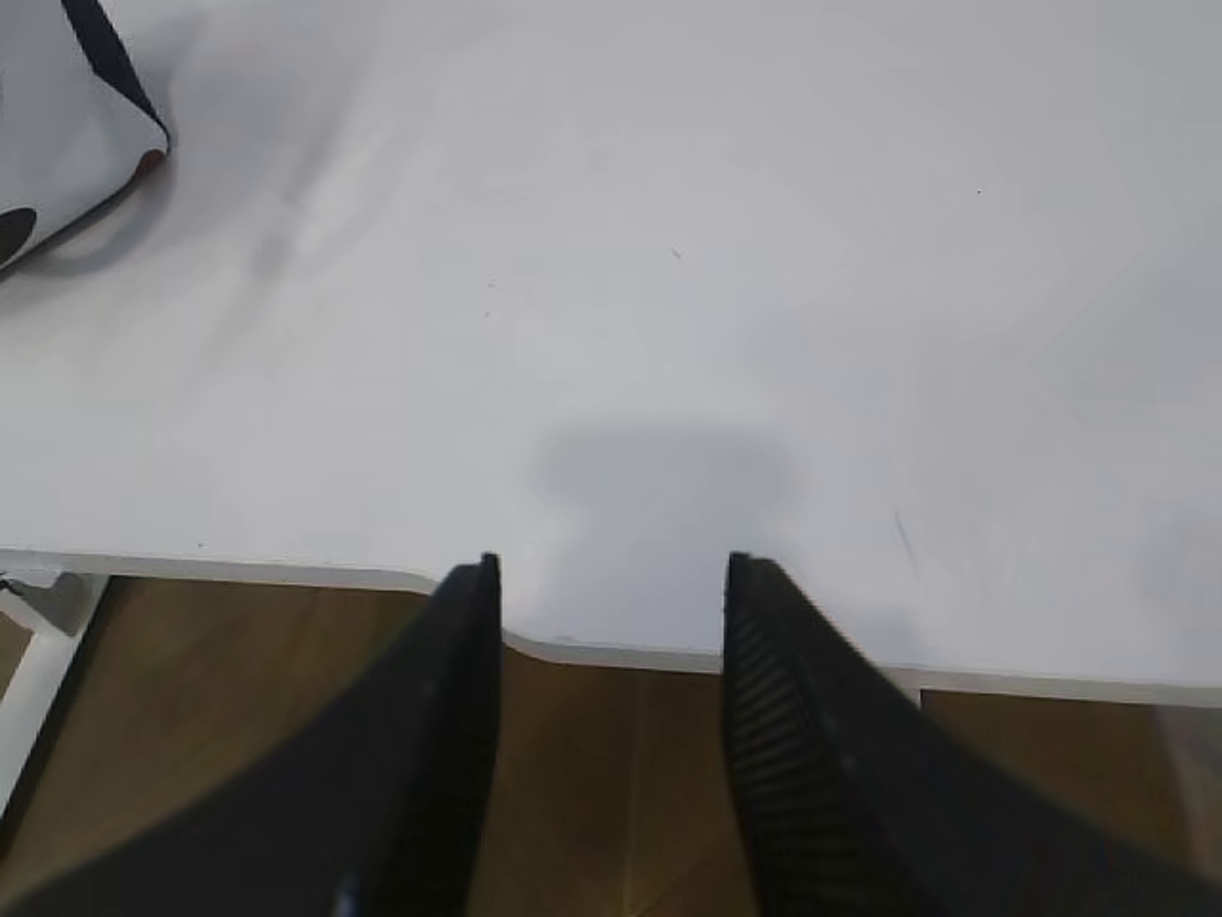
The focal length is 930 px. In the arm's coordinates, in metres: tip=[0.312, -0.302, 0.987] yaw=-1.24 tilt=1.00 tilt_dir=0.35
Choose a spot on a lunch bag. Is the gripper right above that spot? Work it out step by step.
Lunch bag: pixel (58, 115)
Going straight down, the gripper lands at: (620, 864)
Error right in the image ≈ -0.256 m
Error up in the image ≈ 0.325 m
Image right, in the arm's axes = (cos(yaw), sin(yaw)) = (cos(-1.24), sin(-1.24)) = (0.325, -0.946)
Image up, in the arm's axes = (-sin(yaw), cos(yaw)) = (0.946, 0.325)
Move = error right × image right + error up × image up = -0.256 × (0.325, -0.946) + 0.325 × (0.946, 0.325) = (0.224, 0.348) m
Target = tip + move = (0.312, -0.302) + (0.224, 0.348) = (0.536, 0.046) m
Length of the move = √(0.224² + 0.348²) = 0.414 m
Lined up (within 0.02 m)? 0.414 ≥ 0.02, so no
